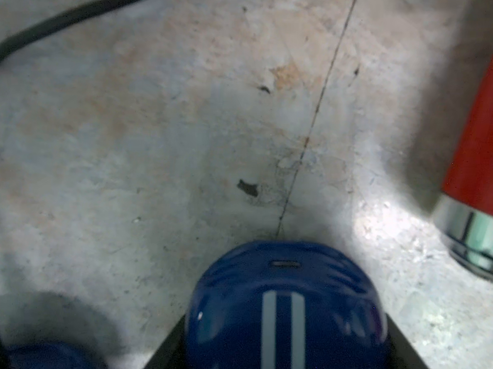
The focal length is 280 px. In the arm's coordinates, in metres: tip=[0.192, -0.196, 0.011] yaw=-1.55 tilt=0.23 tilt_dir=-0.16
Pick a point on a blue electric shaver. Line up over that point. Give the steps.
Blue electric shaver: at (282, 290)
Spot straight below the gripper: (285, 312)
Gap right in the picture ≈ -0.001 m
Gap up in the picture ≈ 0.029 m
Picture right, in the arm's axes = (cos(yaw), sin(yaw)) = (cos(-1.55), sin(-1.55)) = (0.021, -1.000)
Picture up, in the arm's axes = (-sin(yaw), cos(yaw)) = (1.000, 0.021)
Move = gap right × picture right + gap up × picture up = -0.001 × (0.021, -1.000) + 0.029 × (1.000, 0.021) = (0.029, 0.002) m
Goal = tip + move = (0.192, -0.196) + (0.029, 0.002) = (0.221, -0.194) m
Length of the move = √(0.029² + 0.002²) = 0.029 m
Lined up before the move (within 0.02 m)? 0.029 ≥ 0.02, so no
